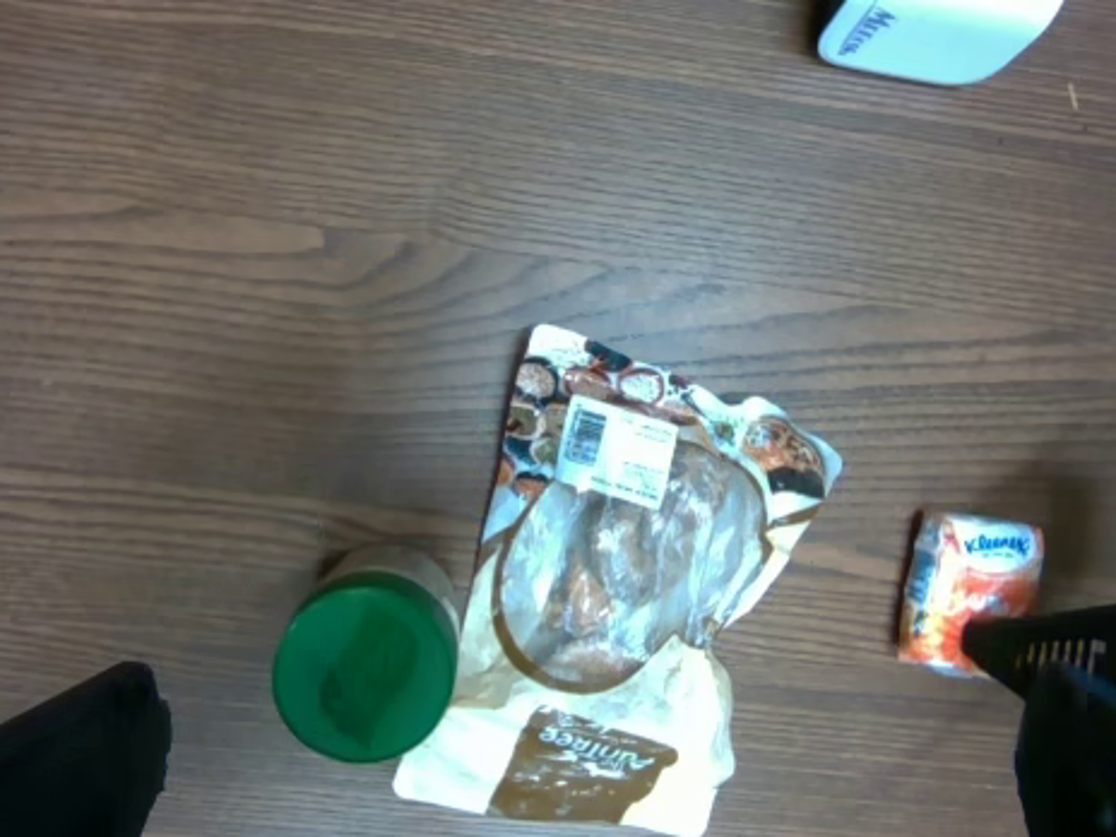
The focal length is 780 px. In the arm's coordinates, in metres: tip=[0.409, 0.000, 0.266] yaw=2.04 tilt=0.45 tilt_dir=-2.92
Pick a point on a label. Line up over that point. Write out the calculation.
Label: pixel (621, 443)
Going straight down, the gripper lands at: (481, 495)
Error right in the image ≈ 0.060 m
Error up in the image ≈ 0.026 m
Image right, in the arm's axes = (cos(yaw), sin(yaw)) = (cos(2.04), sin(2.04)) = (-0.452, 0.892)
Image up, in the arm's axes = (-sin(yaw), cos(yaw)) = (-0.892, -0.452)
Move = error right * image right + error up * image up = 0.060 * (-0.452, 0.892) + 0.026 * (-0.892, -0.452) = (-0.050, 0.042) m
Target = tip + move = (0.409, 0.000) + (-0.050, 0.042) = (0.359, 0.042) m
Length of the move = sqrt((-0.050)^2 + 0.042^2) = 0.065 m
Lined up to begin with (within 0.02 m)? 0.065 >= 0.02, so no
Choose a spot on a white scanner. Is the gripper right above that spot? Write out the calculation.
White scanner: pixel (924, 39)
Going straight down, the gripper lands at: (481, 495)
Error right in the image ≈ 0.194 m
Error up in the image ≈ 0.206 m
Image right, in the arm's axes = (cos(yaw), sin(yaw)) = (cos(2.04), sin(2.04)) = (-0.452, 0.892)
Image up, in the arm's axes = (-sin(yaw), cos(yaw)) = (-0.892, -0.452)
Move = error right * image right + error up * image up = 0.194 * (-0.452, 0.892) + 0.206 * (-0.892, -0.452) = (-0.271, 0.080) m
Target = tip + move = (0.409, 0.000) + (-0.271, 0.080) = (0.138, 0.080) m
Length of the move = sqrt((-0.271)^2 + 0.080^2) = 0.283 m
Lined up (within 0.02 m)? 0.283 >= 0.02, so no
